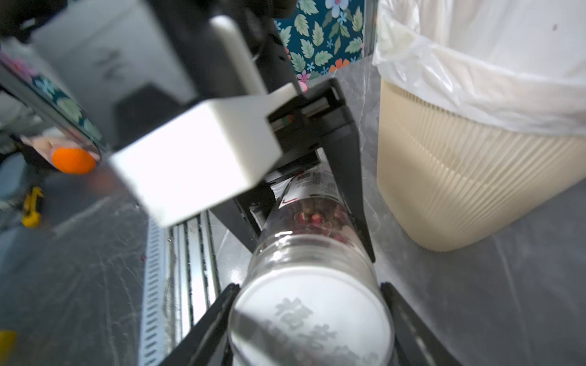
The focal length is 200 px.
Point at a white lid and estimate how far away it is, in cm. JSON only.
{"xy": [322, 319], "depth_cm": 7.4}
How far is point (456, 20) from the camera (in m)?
0.284
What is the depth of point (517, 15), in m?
0.271
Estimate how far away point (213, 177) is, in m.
0.048
